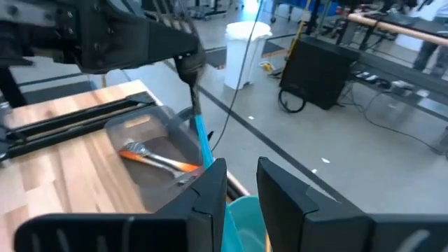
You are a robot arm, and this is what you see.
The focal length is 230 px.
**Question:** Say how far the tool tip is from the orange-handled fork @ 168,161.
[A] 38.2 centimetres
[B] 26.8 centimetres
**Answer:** A

